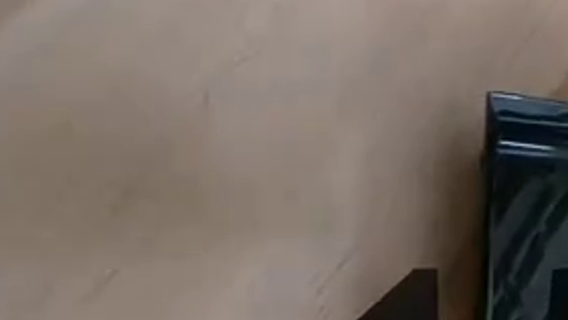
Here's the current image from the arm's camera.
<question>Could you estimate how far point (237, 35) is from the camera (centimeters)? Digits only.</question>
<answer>11.4</answer>
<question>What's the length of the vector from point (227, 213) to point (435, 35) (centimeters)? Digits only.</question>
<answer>5.1</answer>
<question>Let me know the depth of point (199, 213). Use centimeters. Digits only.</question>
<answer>11.2</answer>
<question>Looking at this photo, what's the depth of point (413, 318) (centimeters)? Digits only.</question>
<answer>8.2</answer>
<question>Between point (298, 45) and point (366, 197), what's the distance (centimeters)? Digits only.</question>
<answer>2.9</answer>
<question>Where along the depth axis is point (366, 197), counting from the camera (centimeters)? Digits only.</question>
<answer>11.9</answer>
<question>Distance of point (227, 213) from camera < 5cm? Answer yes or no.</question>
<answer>No.</answer>
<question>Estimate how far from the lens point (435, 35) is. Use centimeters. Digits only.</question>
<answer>12.3</answer>
